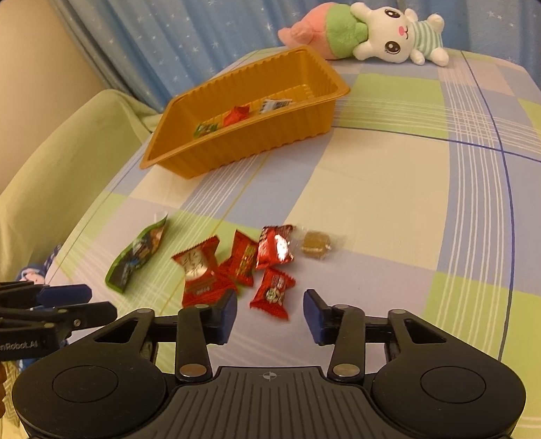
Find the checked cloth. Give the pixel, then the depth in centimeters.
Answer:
(393, 187), 23.9 centimeters

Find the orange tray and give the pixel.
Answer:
[186, 137]

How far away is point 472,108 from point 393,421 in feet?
1.331

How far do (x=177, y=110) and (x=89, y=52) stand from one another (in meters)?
1.251

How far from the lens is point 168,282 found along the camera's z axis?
0.259 m

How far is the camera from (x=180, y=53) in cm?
97.0

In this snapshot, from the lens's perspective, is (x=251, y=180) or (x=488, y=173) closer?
(x=488, y=173)

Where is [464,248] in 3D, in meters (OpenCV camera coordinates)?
(0.163, 0.022, 0.175)

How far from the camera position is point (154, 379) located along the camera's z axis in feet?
0.160

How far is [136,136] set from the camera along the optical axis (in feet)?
4.060

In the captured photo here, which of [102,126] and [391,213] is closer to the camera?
[391,213]

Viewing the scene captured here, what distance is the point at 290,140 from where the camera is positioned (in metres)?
0.324

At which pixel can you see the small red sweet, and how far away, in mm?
(273, 291), 195 mm

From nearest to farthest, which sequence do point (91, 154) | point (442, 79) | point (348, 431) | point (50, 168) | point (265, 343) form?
point (348, 431), point (265, 343), point (442, 79), point (50, 168), point (91, 154)

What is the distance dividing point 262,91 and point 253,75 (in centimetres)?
3.5

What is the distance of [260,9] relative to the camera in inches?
24.28

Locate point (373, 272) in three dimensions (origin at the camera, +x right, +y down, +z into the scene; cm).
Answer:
(8.2, 4.1, 19.5)

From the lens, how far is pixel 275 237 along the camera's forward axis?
228 mm

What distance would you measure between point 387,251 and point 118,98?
4.741ft

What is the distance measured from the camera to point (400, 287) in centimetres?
17.9
